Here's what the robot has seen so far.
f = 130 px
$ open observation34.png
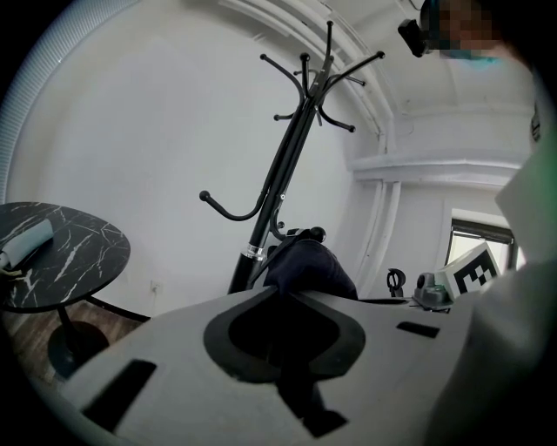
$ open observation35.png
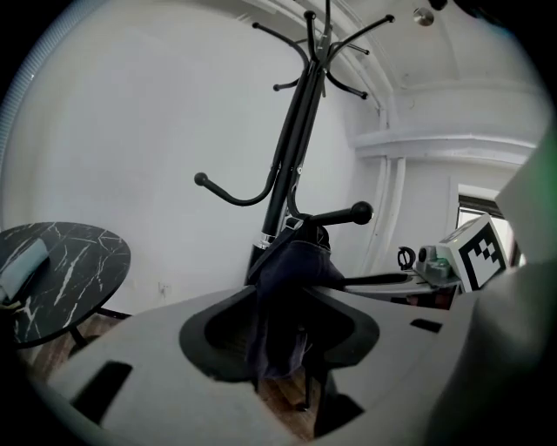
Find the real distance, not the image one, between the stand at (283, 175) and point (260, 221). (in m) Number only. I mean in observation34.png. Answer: 0.099
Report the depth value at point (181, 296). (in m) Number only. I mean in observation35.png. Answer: 0.693
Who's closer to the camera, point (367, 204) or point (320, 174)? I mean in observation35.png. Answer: point (367, 204)
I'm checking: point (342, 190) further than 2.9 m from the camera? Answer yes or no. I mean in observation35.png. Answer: no
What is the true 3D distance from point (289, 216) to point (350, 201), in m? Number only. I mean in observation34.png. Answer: 0.945
